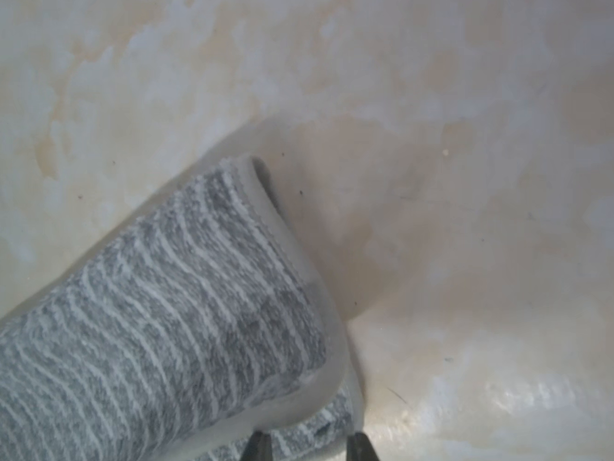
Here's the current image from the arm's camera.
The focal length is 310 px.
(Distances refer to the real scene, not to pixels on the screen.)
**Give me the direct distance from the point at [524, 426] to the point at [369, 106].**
12.6 cm

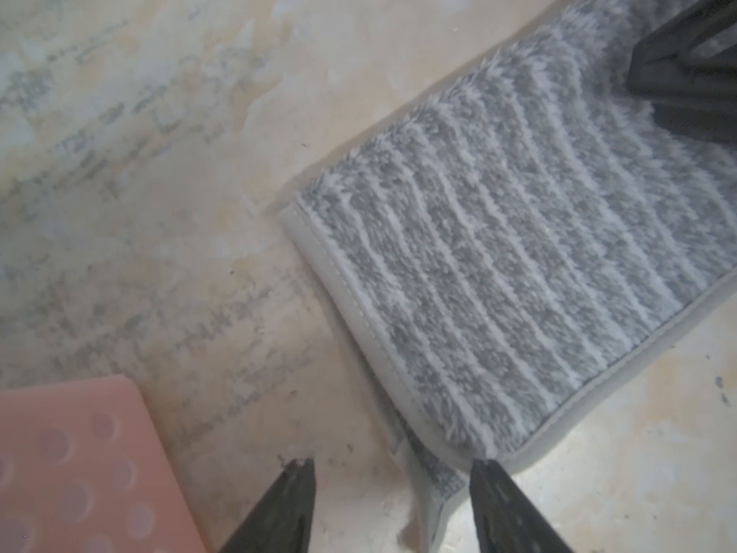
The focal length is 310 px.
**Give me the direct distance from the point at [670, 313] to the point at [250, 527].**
14.8 cm

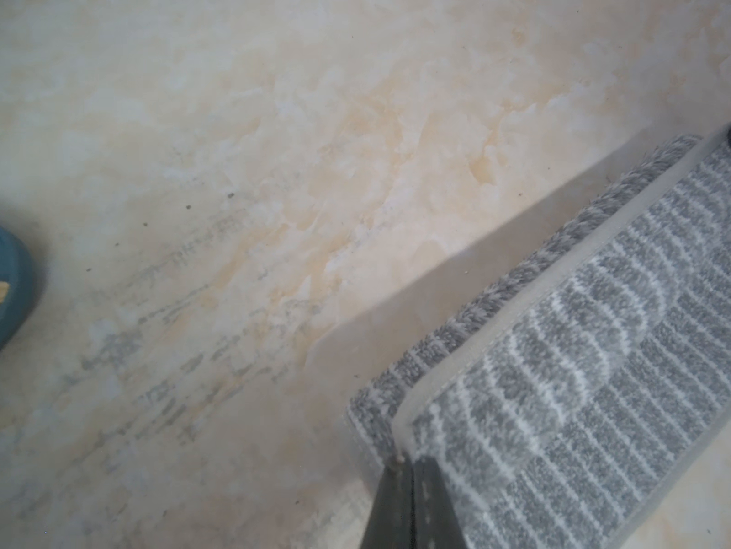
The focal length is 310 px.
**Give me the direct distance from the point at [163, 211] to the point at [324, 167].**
8.7 cm

